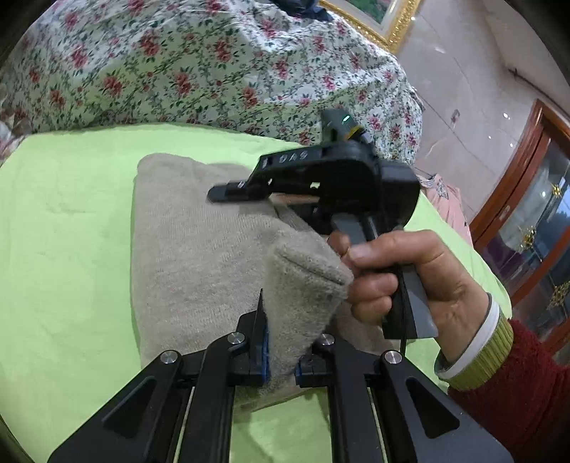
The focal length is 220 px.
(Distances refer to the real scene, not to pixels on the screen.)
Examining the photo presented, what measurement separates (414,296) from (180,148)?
15.36 inches

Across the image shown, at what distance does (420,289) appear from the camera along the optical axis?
124 mm

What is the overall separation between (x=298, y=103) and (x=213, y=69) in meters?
0.213

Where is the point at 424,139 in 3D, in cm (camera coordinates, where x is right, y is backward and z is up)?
(89.2, -105.6, 62.0)

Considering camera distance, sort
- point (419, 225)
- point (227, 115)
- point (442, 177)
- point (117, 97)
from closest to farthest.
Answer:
point (117, 97) < point (227, 115) < point (419, 225) < point (442, 177)

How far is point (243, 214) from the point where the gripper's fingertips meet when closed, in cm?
7.7

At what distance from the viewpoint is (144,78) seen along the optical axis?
10.46 inches

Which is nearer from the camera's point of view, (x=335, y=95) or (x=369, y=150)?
(x=369, y=150)

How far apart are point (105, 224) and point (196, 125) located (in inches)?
11.68

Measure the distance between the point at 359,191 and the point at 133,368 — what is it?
0.216 meters

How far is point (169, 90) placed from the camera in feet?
1.019

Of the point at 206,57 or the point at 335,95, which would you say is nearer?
the point at 206,57

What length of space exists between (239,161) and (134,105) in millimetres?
254

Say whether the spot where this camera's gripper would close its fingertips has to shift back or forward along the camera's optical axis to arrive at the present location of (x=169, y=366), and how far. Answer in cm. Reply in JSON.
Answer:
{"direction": "back", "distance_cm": 7.4}

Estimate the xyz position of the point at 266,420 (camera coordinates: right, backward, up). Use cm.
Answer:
(-1.3, -13.7, -14.9)

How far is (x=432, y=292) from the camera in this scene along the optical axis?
122mm

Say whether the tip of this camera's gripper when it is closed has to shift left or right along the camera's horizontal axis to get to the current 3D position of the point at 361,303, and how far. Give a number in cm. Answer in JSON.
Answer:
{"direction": "right", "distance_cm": 5.3}

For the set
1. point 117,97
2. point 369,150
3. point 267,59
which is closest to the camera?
point 369,150

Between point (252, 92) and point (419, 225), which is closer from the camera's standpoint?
point (252, 92)

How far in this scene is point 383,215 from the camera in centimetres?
15.0

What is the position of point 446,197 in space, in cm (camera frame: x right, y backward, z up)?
(116.2, -121.3, 29.3)

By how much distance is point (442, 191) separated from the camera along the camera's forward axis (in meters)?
1.226

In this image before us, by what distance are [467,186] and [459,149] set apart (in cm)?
41.4

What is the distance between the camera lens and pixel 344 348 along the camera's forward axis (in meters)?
0.069

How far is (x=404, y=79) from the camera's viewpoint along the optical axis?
530mm

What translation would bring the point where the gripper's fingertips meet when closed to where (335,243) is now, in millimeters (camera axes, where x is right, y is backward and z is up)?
(37, -17, 32)

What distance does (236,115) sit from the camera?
0.414 metres
